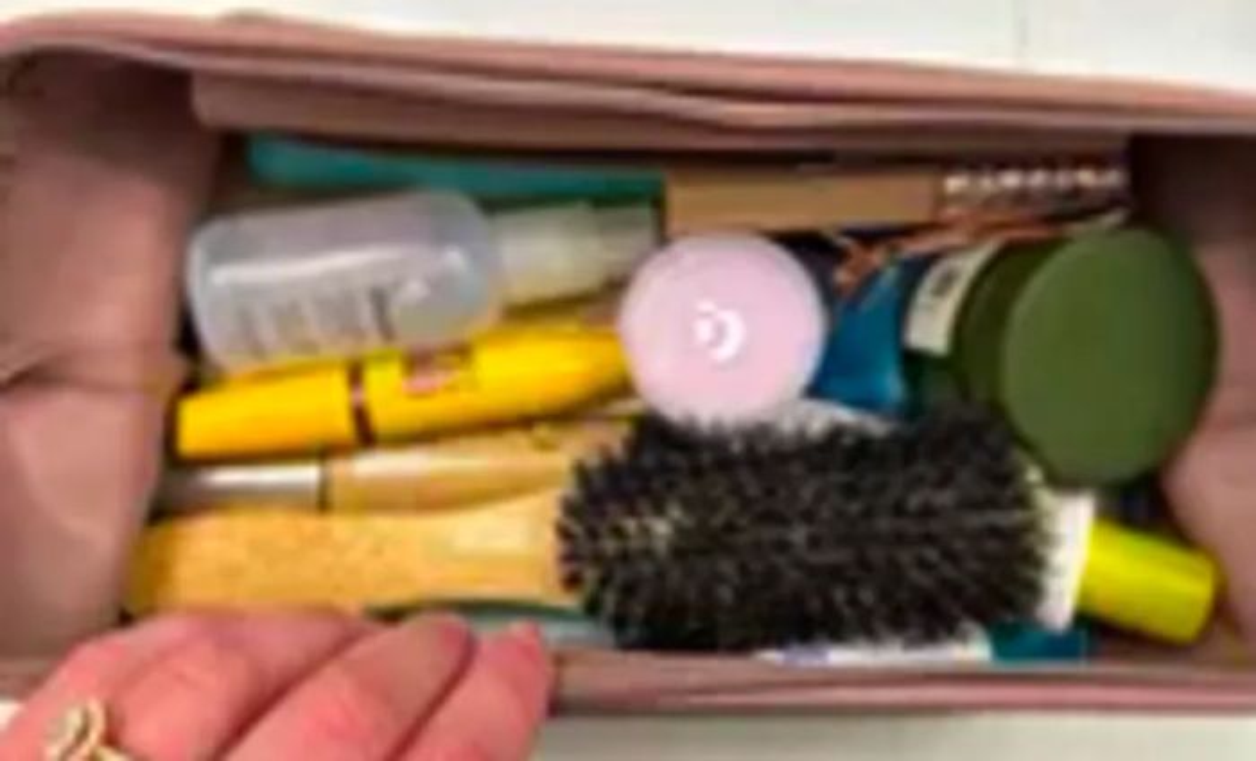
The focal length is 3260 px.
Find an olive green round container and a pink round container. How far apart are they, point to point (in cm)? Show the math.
Olive green round container: at (1088, 349), depth ≈ 76.2 cm
Pink round container: at (722, 329), depth ≈ 77.7 cm
Difference in the image plane ≈ 8.5 cm
Depth difference = 77.7 − 76.2 = 1.5 cm
Straight-line distance = √(difference in the image plane² + depth difference²) = √(8.5² + 1.5²) = 8.6 cm
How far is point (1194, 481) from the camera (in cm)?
78.1
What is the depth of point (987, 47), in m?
0.885
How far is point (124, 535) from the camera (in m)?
0.762
